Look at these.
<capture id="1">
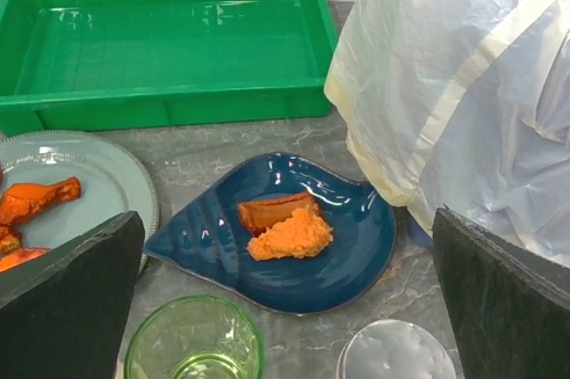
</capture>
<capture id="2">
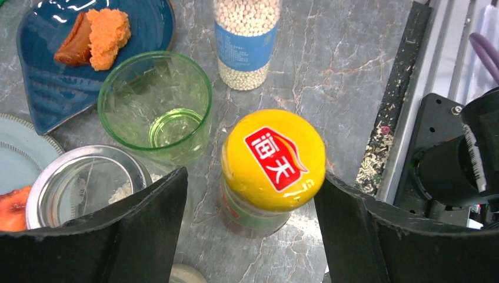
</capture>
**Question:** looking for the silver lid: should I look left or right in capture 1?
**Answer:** right

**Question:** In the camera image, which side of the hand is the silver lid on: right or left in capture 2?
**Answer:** left

